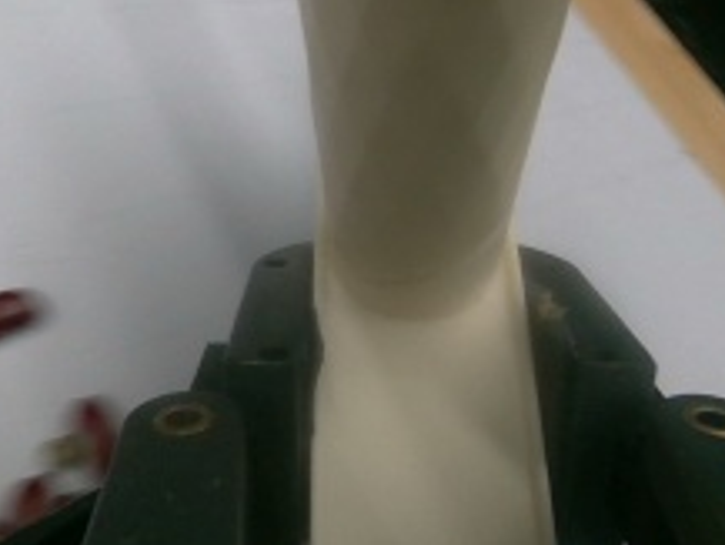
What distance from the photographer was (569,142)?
247 mm

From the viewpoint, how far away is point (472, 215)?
0.292 feet

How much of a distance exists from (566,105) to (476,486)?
0.206 meters

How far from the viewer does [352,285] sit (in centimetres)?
9.6

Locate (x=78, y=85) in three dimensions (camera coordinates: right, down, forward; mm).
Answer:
(-67, -44, 172)

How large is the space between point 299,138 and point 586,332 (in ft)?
0.411

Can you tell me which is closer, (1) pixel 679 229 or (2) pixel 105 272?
(2) pixel 105 272

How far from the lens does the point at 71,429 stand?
13.0 cm

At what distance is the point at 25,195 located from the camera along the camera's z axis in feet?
0.494

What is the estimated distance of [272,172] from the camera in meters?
0.183

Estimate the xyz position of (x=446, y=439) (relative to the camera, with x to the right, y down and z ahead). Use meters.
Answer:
(0.009, 0.019, 0.082)

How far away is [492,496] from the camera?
0.077 metres

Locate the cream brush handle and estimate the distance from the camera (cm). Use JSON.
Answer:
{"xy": [429, 305], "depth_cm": 9.4}

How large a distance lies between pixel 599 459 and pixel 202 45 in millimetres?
159

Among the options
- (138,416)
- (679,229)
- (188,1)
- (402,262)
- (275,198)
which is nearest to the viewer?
(138,416)

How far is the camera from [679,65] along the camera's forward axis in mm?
351

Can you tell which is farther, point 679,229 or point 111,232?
point 679,229

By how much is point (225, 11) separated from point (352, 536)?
0.564 ft
